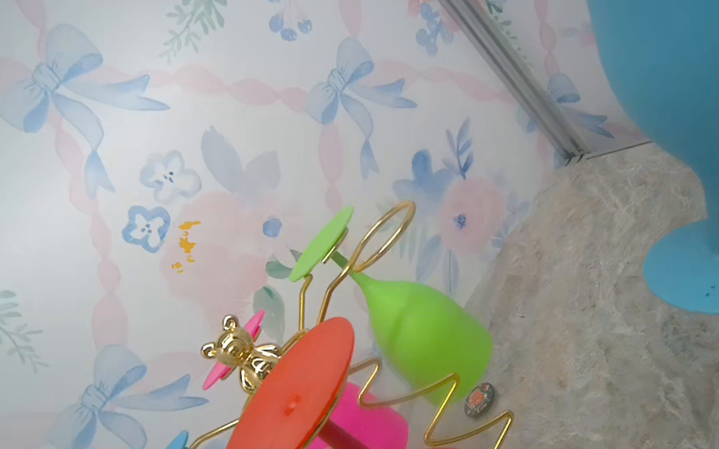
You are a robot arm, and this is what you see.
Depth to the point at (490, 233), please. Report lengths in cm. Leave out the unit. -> 80
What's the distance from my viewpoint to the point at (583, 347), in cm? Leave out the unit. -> 47
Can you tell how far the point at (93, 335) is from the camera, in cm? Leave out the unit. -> 63
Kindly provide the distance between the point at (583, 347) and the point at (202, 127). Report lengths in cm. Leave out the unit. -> 59
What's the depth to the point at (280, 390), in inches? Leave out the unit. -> 7
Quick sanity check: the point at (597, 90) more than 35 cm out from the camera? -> Yes.
